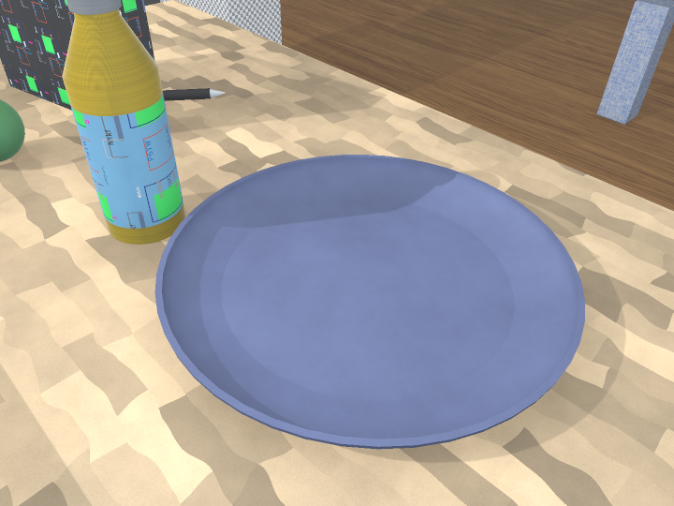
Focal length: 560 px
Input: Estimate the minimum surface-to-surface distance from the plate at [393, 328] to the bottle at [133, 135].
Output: About 1.4 cm
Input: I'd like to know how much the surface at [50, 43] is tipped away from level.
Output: About 90 degrees
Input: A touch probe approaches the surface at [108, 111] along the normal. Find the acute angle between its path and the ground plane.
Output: About 1 degree
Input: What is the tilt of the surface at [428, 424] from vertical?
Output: About 68 degrees
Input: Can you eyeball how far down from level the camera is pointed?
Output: About 40 degrees
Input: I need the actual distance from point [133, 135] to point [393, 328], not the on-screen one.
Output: About 20.8 cm
